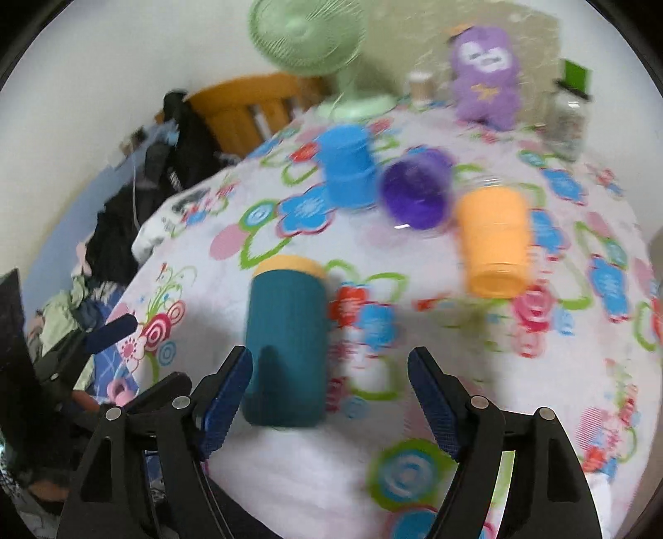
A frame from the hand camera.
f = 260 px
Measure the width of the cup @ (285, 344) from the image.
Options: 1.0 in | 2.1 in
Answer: 2.1 in
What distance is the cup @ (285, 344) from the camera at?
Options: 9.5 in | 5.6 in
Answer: 5.6 in
